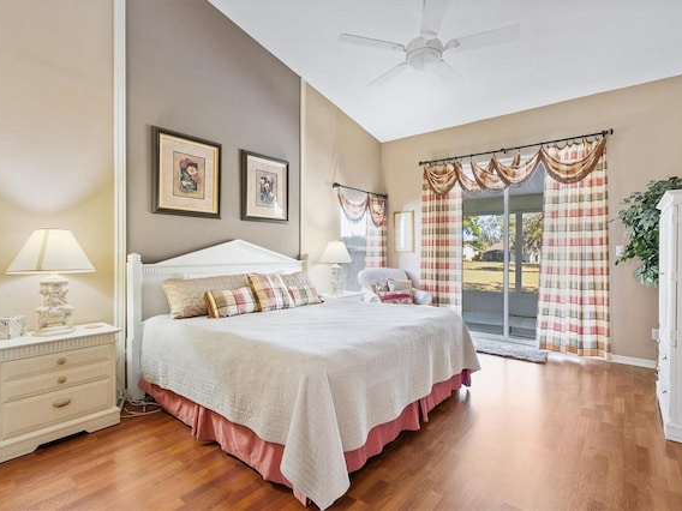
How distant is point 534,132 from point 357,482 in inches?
172

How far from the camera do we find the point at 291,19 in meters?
3.46

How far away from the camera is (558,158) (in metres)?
4.14

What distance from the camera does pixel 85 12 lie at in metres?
2.77

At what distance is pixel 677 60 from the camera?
10.9 ft

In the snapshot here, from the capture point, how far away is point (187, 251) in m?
3.37

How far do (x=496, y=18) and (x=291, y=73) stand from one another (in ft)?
7.69

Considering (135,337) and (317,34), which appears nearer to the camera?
(135,337)

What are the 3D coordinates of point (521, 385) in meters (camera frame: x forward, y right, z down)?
(3.21, 1.64, 1.18)

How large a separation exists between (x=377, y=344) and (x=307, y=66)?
11.4 feet

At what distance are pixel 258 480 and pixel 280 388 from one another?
0.55 m

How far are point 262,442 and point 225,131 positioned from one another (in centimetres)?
298

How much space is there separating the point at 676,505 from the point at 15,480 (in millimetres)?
3333

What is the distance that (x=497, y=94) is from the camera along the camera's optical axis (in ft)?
13.6

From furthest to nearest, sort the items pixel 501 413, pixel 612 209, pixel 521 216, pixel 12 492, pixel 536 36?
pixel 521 216 > pixel 612 209 > pixel 536 36 > pixel 501 413 > pixel 12 492

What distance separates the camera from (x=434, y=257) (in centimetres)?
514

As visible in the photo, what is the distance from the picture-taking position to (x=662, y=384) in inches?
104

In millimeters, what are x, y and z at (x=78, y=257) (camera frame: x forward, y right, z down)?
(2382, -1725, 13)

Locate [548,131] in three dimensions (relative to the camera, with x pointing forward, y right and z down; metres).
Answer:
(4.29, 2.52, -1.51)

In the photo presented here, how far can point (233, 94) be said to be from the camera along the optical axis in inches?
148

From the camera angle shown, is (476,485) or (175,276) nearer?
(476,485)

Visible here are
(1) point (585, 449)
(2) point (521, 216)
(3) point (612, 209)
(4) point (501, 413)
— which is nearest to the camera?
(1) point (585, 449)

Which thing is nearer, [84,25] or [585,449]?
[585,449]
